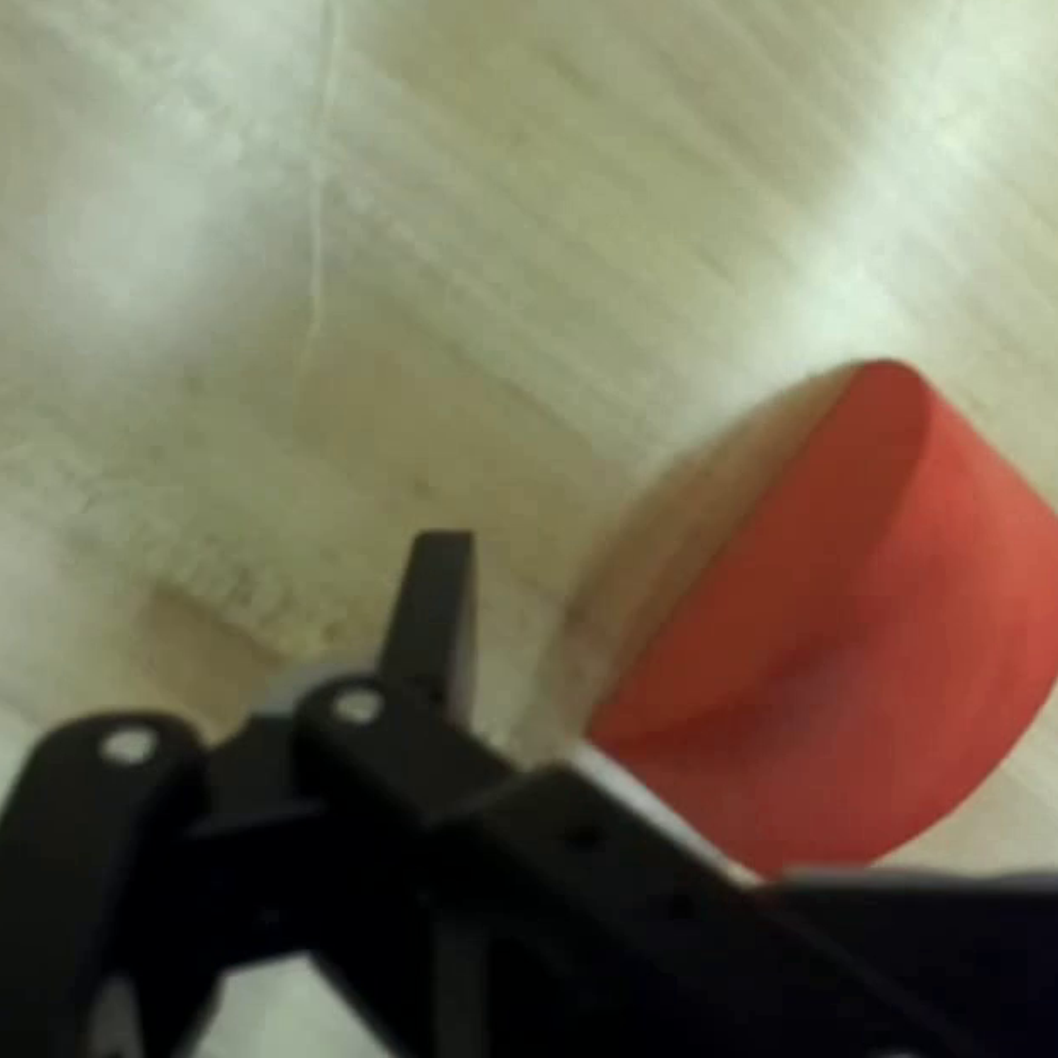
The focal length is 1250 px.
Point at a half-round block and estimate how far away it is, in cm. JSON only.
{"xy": [890, 635], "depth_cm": 18.0}
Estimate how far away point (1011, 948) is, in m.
0.088
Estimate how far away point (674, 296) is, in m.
0.206
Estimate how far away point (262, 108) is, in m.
0.185
